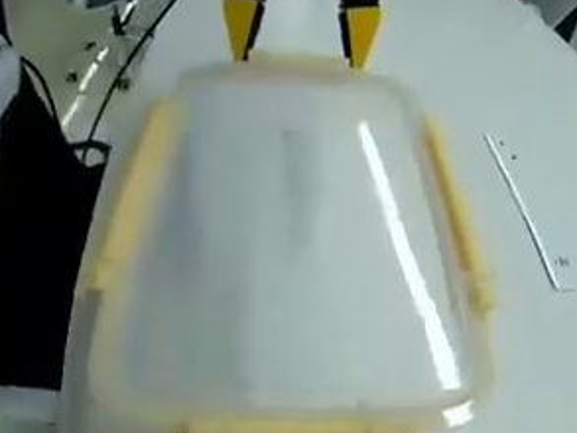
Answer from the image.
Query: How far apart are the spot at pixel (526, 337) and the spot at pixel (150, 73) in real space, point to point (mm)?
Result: Approximately 691 mm.
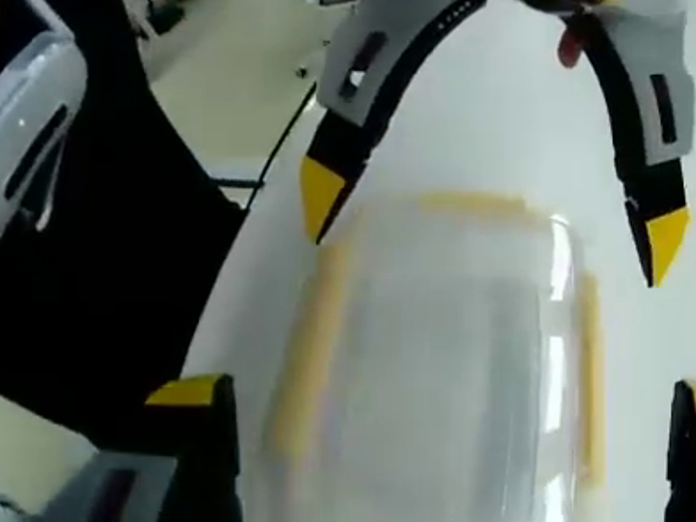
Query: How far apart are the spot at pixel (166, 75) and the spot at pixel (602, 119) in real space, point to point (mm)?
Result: Approximately 2644 mm.
